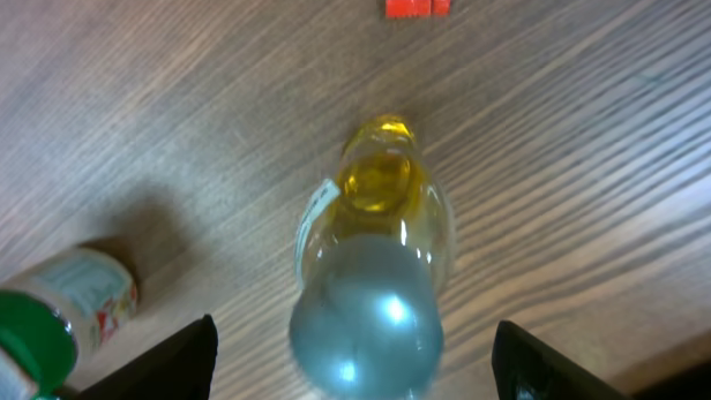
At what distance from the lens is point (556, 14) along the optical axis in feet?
0.636

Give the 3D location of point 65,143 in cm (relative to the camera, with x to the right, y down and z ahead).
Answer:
(-18.7, -3.6, 23.7)

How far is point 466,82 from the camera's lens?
207 millimetres

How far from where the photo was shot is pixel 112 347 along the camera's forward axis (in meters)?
0.284

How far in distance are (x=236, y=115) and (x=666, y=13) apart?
0.776 feet

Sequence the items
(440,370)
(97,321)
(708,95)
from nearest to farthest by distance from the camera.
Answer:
1. (708,95)
2. (97,321)
3. (440,370)

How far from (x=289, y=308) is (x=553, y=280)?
17.6 centimetres

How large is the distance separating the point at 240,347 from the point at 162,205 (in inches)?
4.60

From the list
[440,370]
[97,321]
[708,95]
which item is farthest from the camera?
[440,370]

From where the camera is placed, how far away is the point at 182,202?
0.797 feet

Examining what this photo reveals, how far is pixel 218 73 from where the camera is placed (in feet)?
0.711

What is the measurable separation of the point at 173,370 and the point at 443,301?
0.665 feet

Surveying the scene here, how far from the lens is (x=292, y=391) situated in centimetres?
28.2

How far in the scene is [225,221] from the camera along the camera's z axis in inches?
9.61

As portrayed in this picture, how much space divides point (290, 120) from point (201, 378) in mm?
162

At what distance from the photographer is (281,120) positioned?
0.728 feet

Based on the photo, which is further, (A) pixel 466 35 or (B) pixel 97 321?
(B) pixel 97 321

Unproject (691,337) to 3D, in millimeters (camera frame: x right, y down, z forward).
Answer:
(219, 89, 242)

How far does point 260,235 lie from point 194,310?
0.080 metres

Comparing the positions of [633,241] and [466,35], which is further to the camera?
[633,241]

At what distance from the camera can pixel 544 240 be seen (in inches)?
9.09

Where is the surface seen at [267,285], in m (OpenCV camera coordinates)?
(-0.061, 0.059, 0.256)

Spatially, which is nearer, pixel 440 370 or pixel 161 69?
pixel 161 69
